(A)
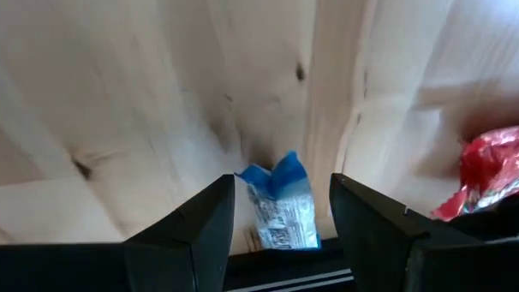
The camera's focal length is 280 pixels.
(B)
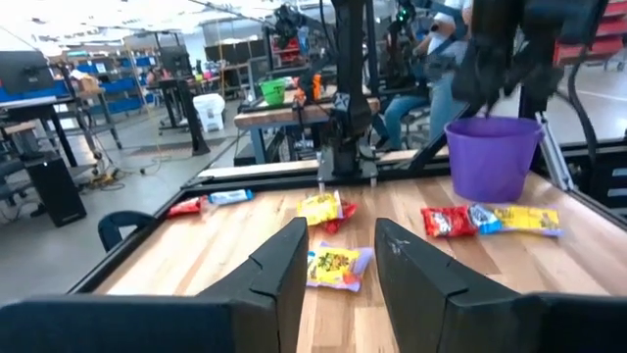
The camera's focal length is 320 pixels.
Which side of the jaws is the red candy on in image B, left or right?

Right

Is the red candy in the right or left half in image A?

Right

